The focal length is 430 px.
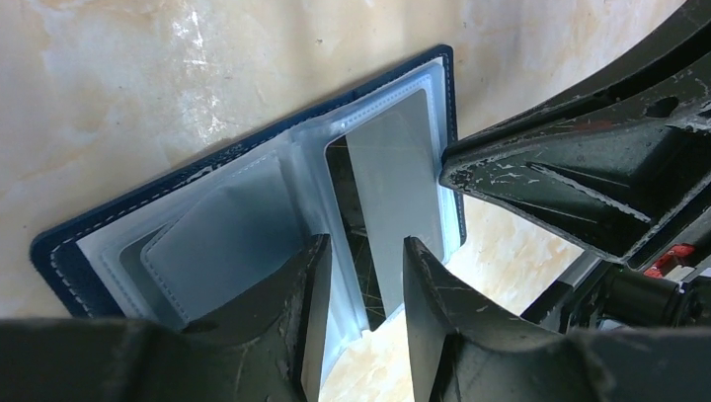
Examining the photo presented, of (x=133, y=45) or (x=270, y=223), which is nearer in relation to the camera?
(x=133, y=45)

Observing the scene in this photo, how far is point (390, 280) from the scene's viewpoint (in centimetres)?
18.3

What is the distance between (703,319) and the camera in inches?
14.64

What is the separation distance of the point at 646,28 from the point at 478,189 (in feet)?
0.914

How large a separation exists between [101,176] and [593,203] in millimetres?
171

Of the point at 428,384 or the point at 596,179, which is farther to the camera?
the point at 596,179

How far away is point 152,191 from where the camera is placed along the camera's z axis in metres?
0.114

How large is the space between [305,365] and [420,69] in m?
0.120

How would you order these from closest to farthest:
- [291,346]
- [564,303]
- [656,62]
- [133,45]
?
[291,346] → [133,45] → [656,62] → [564,303]

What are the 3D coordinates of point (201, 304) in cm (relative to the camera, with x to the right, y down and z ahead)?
(-4.6, 3.1, 13.0)

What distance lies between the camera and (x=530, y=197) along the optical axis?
174mm

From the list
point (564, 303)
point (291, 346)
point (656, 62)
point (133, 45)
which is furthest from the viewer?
point (564, 303)

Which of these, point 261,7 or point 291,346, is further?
point 261,7

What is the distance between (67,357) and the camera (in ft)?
0.105

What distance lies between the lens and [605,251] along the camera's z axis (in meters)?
0.168

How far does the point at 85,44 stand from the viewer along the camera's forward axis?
95 millimetres

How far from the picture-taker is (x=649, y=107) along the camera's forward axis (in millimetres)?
136

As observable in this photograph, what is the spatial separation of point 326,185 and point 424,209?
2.33 inches

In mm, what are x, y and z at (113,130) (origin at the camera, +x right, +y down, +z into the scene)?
(-59, -17, 104)

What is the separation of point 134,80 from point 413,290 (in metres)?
0.086

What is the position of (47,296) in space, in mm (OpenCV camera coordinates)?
(-76, 24, 106)

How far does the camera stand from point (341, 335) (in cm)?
17.2

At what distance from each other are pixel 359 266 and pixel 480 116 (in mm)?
101
